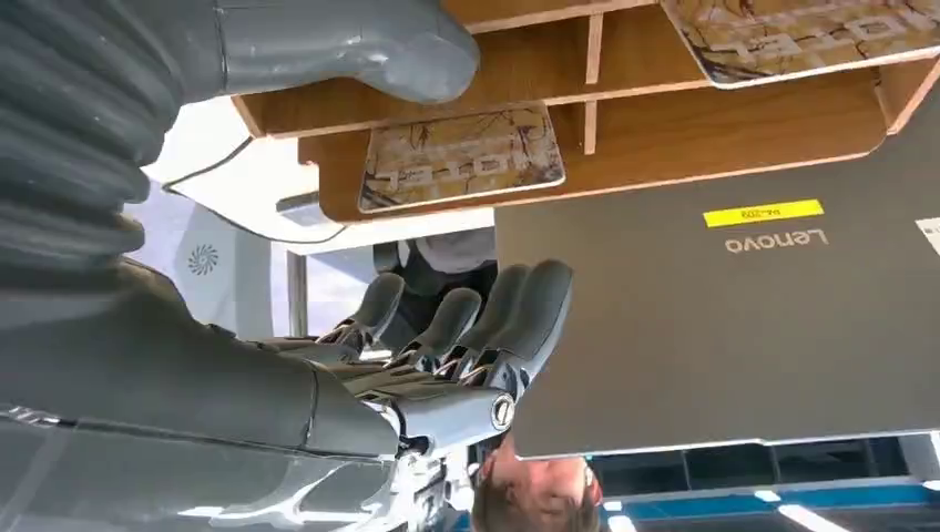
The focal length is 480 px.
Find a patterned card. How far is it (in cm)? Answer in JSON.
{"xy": [460, 155], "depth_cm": 13.5}
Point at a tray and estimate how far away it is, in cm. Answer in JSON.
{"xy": [588, 83], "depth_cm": 14.3}
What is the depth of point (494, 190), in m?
0.123
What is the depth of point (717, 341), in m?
0.279
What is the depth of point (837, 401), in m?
0.251
